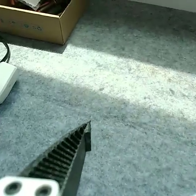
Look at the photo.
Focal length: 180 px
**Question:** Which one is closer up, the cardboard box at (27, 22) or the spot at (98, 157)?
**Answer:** The spot at (98, 157).

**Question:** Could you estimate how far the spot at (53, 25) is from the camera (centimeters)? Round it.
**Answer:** 28 cm.

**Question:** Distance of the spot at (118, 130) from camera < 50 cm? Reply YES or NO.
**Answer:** YES.

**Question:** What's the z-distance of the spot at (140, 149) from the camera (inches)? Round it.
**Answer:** 8 in.

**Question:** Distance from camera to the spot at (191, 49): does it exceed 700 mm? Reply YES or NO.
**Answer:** NO.

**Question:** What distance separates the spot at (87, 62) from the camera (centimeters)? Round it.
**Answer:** 28 cm.

